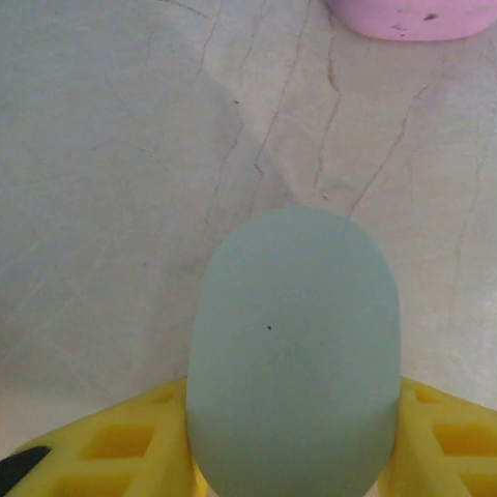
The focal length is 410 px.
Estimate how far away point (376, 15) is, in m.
0.114
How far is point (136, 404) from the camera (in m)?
0.076
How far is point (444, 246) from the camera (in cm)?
11.0
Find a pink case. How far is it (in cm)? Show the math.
Pixel: (388, 20)
Edge pixels: (343, 20), (494, 20)
Size in the image = 494 - 343 = 151 px
True size ~ 4.5 cm
Depth = focal length * true size / size in the image = 410 * 4.5 / 151 = 12.2 cm
